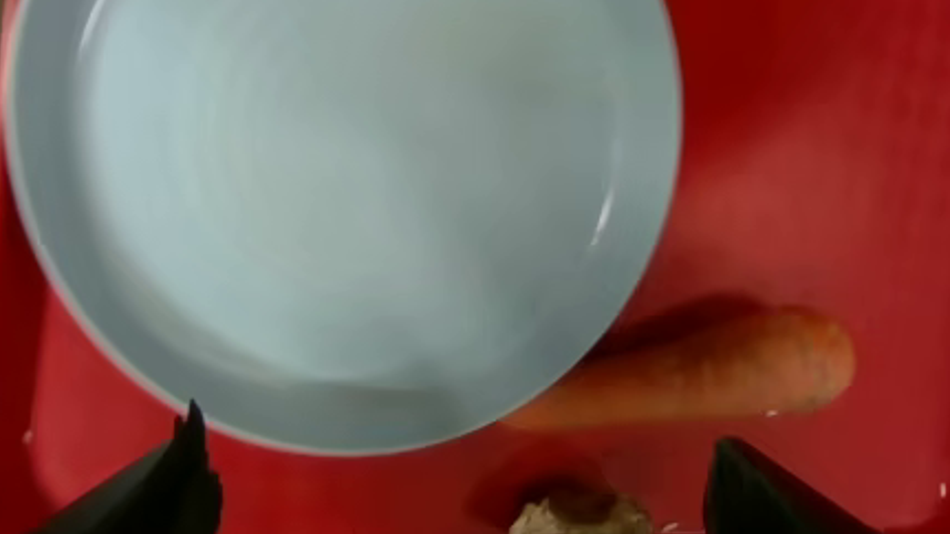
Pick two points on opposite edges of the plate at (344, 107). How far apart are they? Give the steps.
Actual size ≈ 18.4 cm
Opposite edges: (7, 137), (679, 137)
Size in the image = 679 - 7 = 672 px
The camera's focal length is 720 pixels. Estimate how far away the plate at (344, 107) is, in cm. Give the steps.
Depth = focal length · actual size / size in the image = 720 · 18.4 / 672 = 19.7 cm
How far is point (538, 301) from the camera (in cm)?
23.1
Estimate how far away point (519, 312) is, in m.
0.230
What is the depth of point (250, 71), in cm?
19.8
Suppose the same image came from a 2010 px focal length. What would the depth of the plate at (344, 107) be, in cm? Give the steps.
Depth = focal length · actual size / size in the image = 2010 · 18.4 / 672 = 55.0 cm
